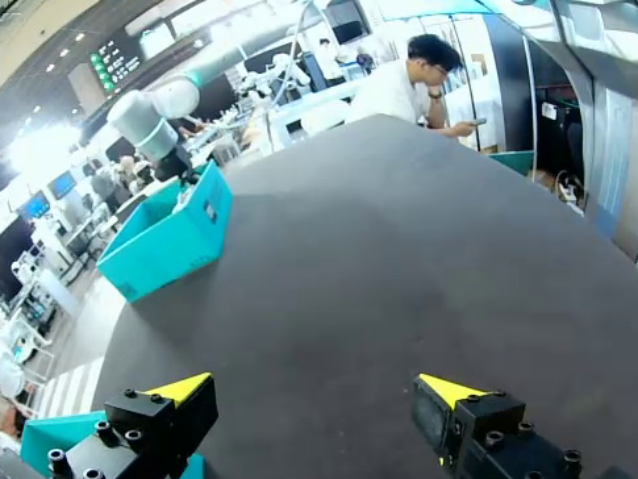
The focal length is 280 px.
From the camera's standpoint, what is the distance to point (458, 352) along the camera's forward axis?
24.8 cm

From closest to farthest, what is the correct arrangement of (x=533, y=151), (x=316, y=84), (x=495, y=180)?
1. (x=495, y=180)
2. (x=533, y=151)
3. (x=316, y=84)

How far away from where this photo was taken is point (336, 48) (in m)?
4.72

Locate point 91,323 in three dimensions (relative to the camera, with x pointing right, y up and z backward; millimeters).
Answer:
(-2669, -875, -2337)

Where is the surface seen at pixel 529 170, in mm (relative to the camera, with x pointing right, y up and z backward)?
(1140, 419, -1171)

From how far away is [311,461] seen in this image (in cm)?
20.6

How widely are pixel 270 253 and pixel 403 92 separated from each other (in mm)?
1054

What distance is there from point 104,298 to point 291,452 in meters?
3.62

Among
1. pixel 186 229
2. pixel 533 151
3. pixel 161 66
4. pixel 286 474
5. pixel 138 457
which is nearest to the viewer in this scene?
pixel 138 457

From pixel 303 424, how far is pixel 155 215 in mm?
865

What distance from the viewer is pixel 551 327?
216mm

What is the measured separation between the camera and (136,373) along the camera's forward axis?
37.9 centimetres

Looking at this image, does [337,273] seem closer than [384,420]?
No

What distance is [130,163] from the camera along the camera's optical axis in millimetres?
4845

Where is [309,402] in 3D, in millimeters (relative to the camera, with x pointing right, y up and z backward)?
(-10, -173, -262)

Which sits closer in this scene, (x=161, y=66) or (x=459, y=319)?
(x=459, y=319)

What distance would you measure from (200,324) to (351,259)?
0.900 feet

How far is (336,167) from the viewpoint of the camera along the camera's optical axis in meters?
0.74

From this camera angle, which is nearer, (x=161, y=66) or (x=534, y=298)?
(x=534, y=298)

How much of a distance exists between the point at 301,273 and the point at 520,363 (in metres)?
0.34

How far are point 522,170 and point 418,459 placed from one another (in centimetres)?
153.5

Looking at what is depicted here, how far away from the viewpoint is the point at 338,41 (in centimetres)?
474.3

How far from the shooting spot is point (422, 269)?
357mm
